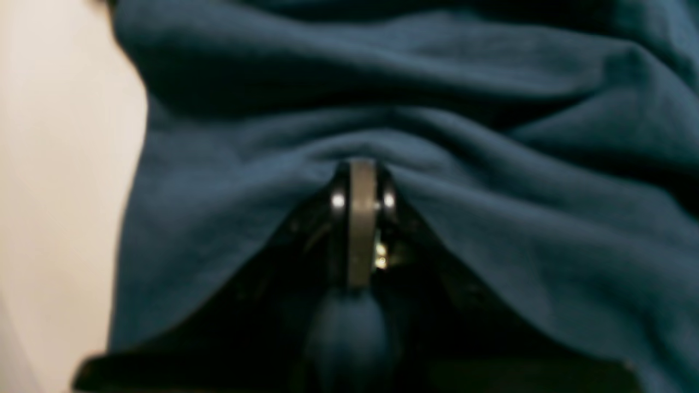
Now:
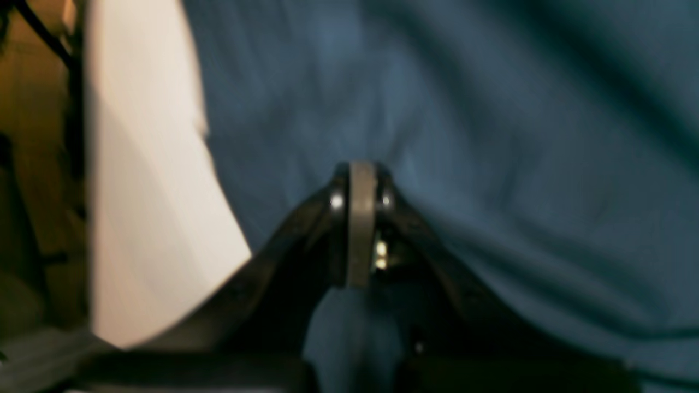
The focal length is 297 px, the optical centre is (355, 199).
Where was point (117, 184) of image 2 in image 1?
out of view
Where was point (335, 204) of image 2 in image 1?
on the gripper
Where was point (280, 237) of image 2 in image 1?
on the gripper
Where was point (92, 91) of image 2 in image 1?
out of view
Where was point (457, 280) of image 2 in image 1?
on the gripper
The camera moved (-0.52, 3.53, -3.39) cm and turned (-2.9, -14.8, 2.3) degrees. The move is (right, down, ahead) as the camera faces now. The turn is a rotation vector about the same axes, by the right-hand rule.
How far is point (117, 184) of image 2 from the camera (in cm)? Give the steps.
Match in image 1: out of view, so can't triangulate
Depth by eye ≈ 23.1 cm
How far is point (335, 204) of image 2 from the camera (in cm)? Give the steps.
Match in image 1: it moves with the camera, so can't triangulate
Depth by eye ≈ 9.5 cm
